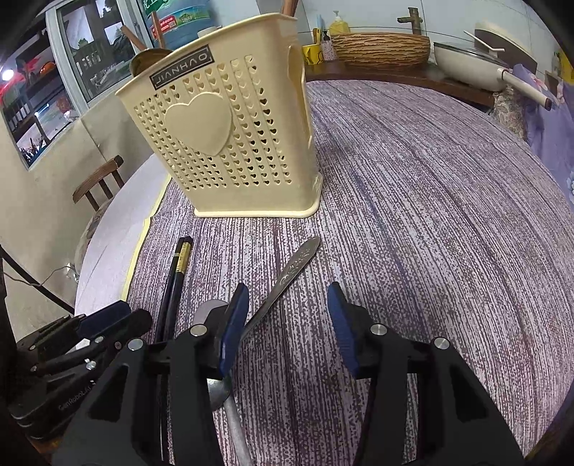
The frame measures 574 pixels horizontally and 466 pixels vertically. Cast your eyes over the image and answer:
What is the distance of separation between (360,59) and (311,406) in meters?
0.82

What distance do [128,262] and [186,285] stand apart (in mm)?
104

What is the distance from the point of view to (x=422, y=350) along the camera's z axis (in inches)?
2.54

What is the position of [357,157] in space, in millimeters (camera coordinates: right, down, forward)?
(76, -82, 224)

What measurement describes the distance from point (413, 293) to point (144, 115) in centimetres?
22.8

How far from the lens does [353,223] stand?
0.17m

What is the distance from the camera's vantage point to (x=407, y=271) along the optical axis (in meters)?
0.13

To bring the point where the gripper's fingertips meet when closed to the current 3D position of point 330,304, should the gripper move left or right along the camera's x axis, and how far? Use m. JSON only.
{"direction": "right", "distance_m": 0.021}

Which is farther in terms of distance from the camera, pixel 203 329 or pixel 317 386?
pixel 317 386

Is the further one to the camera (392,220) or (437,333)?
(392,220)

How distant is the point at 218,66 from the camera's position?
0.09m

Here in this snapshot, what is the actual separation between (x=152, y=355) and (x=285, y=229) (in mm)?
136

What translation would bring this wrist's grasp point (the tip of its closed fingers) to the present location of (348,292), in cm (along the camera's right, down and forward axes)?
(3.8, 0.2, 0.5)

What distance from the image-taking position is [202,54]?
0.09 metres

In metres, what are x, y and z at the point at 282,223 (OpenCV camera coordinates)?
(-0.004, -0.007, 0.185)

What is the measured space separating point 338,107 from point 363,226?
271 mm

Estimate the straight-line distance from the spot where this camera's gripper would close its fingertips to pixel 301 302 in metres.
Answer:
0.01

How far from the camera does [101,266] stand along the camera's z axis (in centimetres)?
21.3

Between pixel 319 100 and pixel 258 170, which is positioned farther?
pixel 319 100

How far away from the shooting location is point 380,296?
127 mm

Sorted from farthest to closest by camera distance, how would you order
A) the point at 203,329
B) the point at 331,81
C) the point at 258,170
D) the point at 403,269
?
1. the point at 331,81
2. the point at 258,170
3. the point at 403,269
4. the point at 203,329

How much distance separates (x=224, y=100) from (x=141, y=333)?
166 mm

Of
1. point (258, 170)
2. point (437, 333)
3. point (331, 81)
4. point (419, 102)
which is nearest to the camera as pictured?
point (437, 333)

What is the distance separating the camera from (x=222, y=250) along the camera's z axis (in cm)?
18.1

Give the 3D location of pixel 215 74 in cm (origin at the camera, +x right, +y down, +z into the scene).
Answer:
(-4.1, -9.0, 9.8)

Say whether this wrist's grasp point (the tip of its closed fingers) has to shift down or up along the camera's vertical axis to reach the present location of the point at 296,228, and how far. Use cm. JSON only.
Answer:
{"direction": "up", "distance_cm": 3.9}

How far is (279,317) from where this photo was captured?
13.3 centimetres
